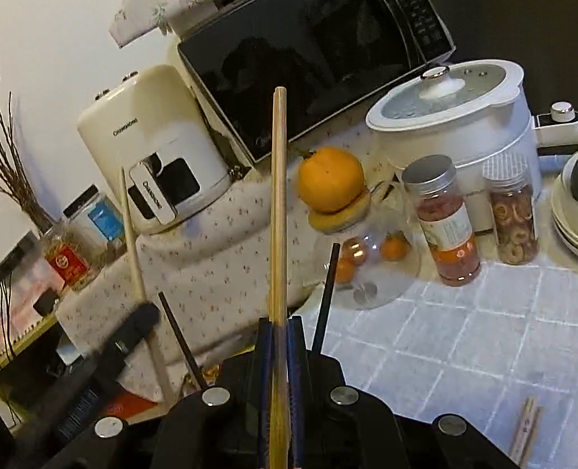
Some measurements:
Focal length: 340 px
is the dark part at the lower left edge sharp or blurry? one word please blurry
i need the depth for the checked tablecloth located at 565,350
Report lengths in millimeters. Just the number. 230
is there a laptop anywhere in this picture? no, there's no laptop in view.
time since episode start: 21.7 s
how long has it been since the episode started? 21.7 s
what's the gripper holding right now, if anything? a thin wooden stick
